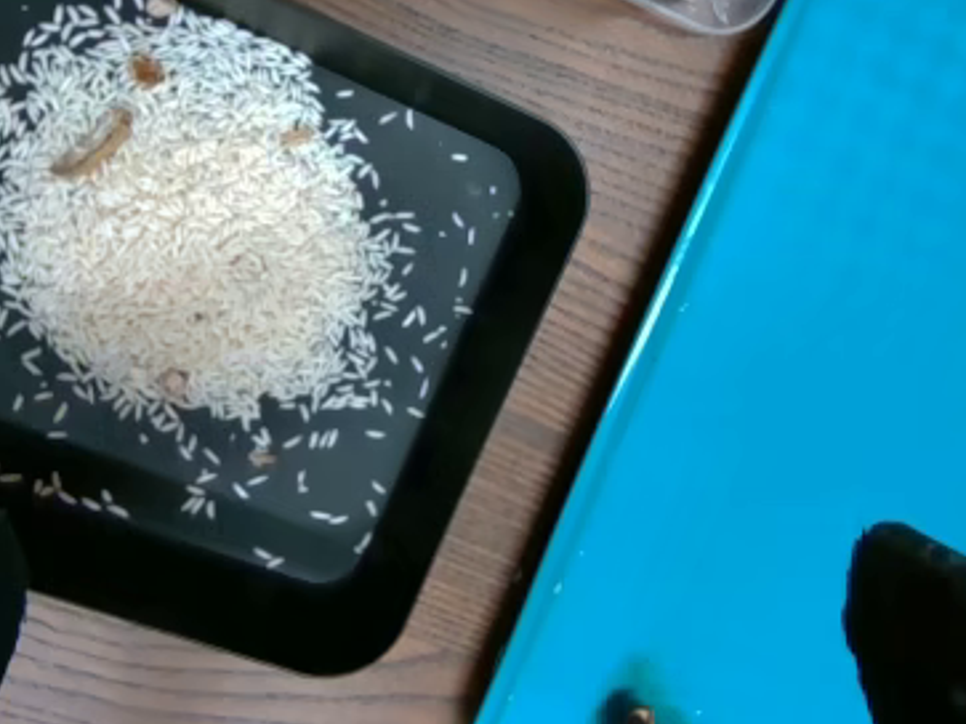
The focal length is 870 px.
side offset the brown scrap near (x=83, y=158) (centimetres): left 11.1
TCP to the brown scrap near (x=83, y=158) along tool axis (centimetres): 18.5
